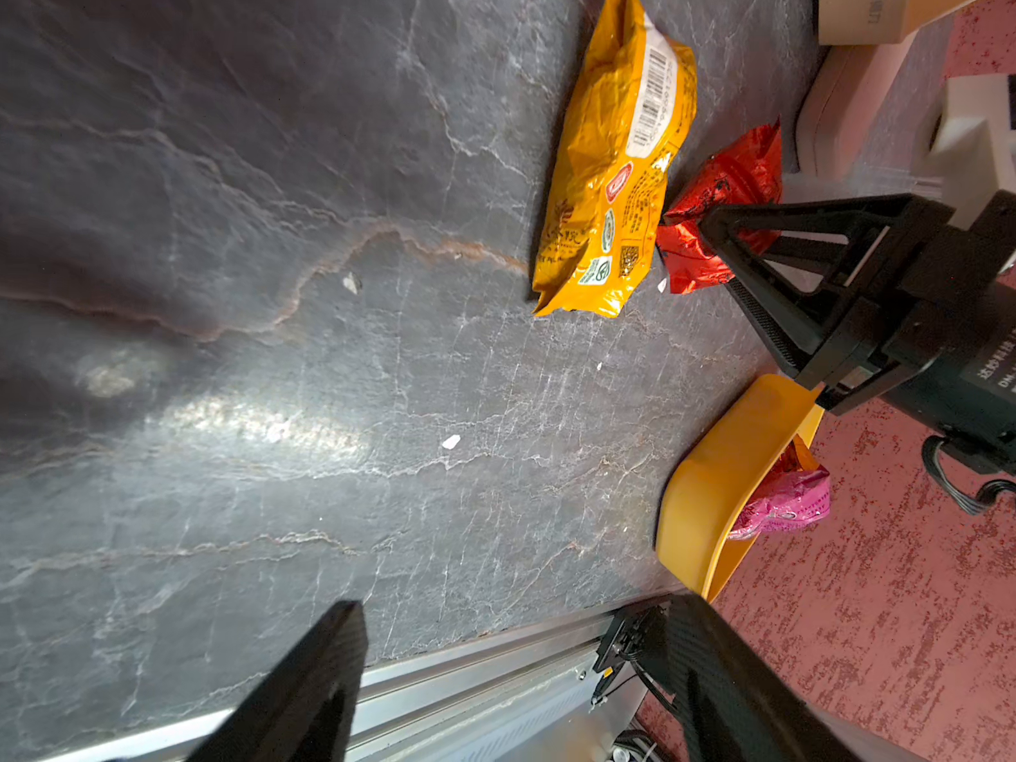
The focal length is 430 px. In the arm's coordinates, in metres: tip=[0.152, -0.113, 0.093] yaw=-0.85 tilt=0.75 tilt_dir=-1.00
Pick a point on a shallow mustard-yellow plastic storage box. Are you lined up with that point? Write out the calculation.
Shallow mustard-yellow plastic storage box: pixel (722, 470)
Going straight down, the gripper lands at: (348, 425)
Offset right in the image ≈ 0.290 m
Offset up in the image ≈ -0.185 m
Image right, in the arm's axes = (cos(yaw), sin(yaw)) = (cos(-0.85), sin(-0.85)) = (0.660, -0.751)
Image up, in the arm's axes = (-sin(yaw), cos(yaw)) = (0.751, 0.660)
Move = offset right * image right + offset up * image up = 0.290 * (0.660, -0.751) + (-0.185) * (0.751, 0.660) = (0.052, -0.340) m
Target = tip + move = (0.152, -0.113) + (0.052, -0.340) = (0.204, -0.453) m
Distance to move = sqrt(0.052^2 + (-0.340)^2) = 0.344 m
Lined up (within 0.02 m)? 0.344 >= 0.02, so no
